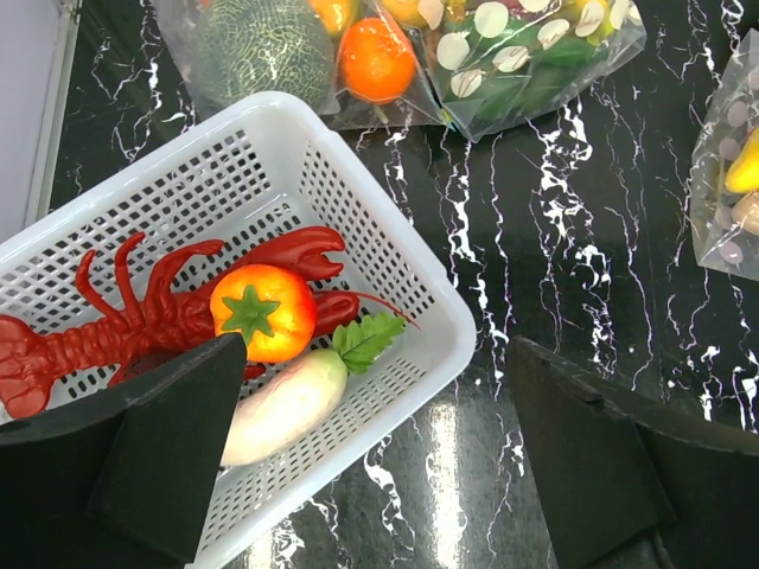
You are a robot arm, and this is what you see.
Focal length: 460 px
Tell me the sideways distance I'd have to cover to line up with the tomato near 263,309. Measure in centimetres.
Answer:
Left 8.3 centimetres
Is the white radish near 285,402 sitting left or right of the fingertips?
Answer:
Left
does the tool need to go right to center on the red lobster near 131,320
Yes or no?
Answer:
No
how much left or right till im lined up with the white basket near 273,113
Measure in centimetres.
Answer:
Left 8.3 centimetres
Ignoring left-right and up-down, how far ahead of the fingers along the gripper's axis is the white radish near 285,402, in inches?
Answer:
Roughly 3.1 inches
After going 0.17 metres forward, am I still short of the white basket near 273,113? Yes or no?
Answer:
Yes
